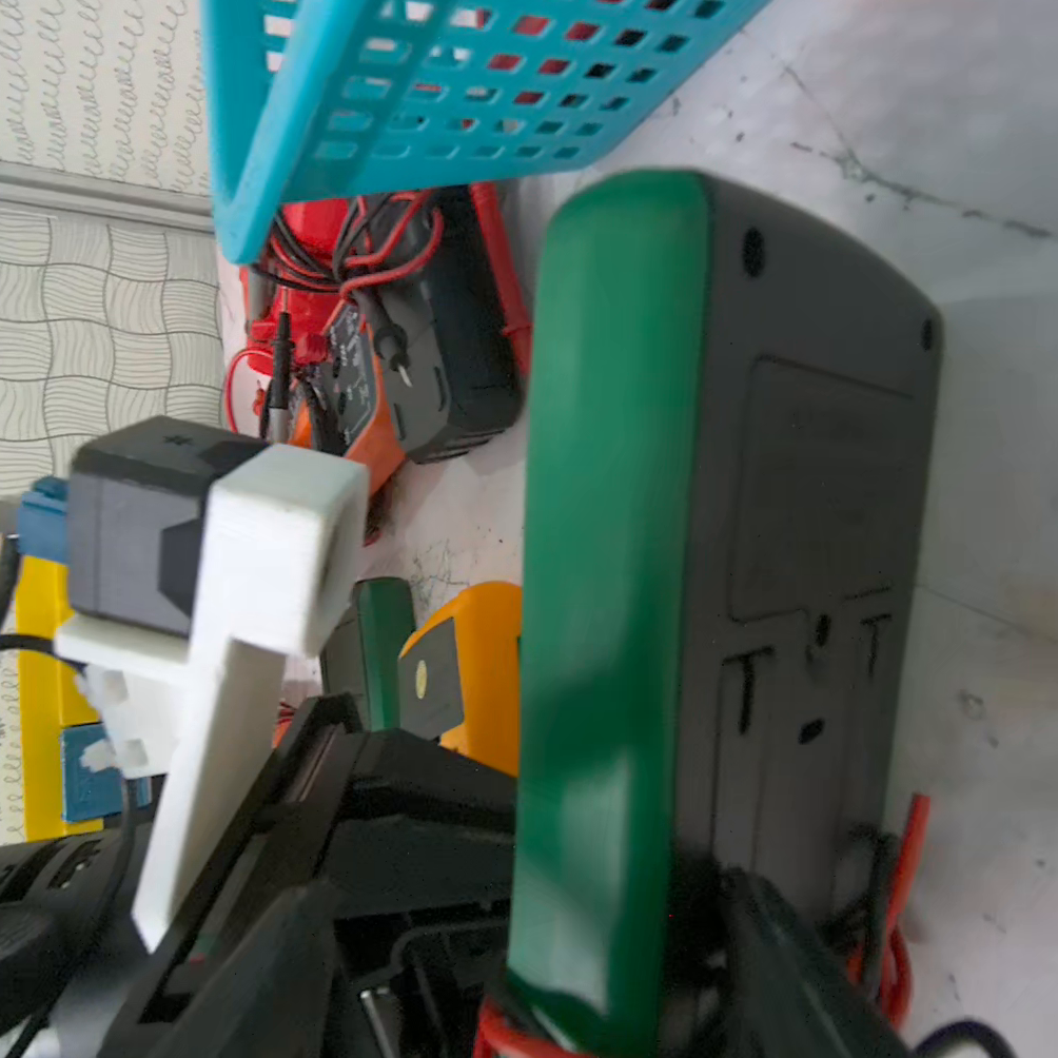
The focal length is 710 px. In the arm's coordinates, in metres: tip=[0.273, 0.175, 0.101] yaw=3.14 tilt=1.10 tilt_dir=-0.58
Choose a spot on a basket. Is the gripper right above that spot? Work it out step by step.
Basket: at (431, 43)
Where the gripper would land: (549, 919)
Error right in the picture: about -0.039 m
Error up in the picture: about 0.138 m
Picture right, in the arm's axes = (cos(yaw), sin(yaw)) = (cos(3.14), sin(3.14)) = (-1.000, 0.002)
Picture up, in the arm's axes = (-sin(yaw), cos(yaw)) = (-0.002, -1.000)
Move = error right * picture right + error up * picture up = -0.039 * (-1.000, 0.002) + 0.138 * (-0.002, -1.000) = (0.039, -0.138) m
New position = tip + move = (0.273, 0.175) + (0.039, -0.138) = (0.312, 0.037) m
Distance to move = sqrt(0.039^2 + (-0.138)^2) = 0.143 m
Lined up (within 0.02 m)? 0.143 >= 0.02, so no
